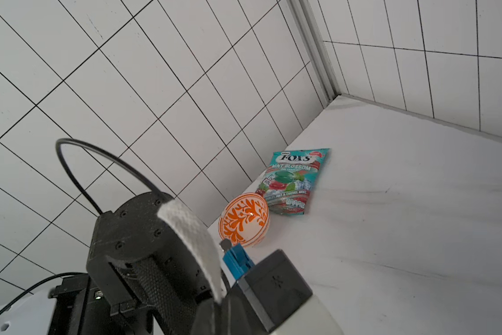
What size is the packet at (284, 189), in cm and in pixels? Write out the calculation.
Real size ≈ 15.5 cm
Opposite edges: (275, 212), (301, 150)
Apparent size = √((301 - 275)² + (212 - 150)²) = 67 px
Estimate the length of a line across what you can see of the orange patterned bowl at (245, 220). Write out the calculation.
Real size ≈ 9.8 cm
Opposite edges: (225, 209), (266, 229)
Apparent size = √((266 - 225)² + (229 - 209)²) = 46 px
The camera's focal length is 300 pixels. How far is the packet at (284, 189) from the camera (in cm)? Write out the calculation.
Distance = focal length · real size / apparent size = 300 · 15.5 / 67 = 69.4 cm
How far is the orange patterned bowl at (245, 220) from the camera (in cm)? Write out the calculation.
Distance = focal length · real size / apparent size = 300 · 9.8 / 46 = 63.9 cm
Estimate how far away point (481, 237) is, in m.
0.416
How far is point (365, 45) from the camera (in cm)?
61.9
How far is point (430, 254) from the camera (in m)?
0.438
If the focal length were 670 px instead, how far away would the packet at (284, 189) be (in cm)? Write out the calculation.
Distance = focal length · real size / apparent size = 670 · 15.5 / 67 = 155.0 cm
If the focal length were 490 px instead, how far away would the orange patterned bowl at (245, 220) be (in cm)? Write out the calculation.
Distance = focal length · real size / apparent size = 490 · 9.8 / 46 = 104.4 cm
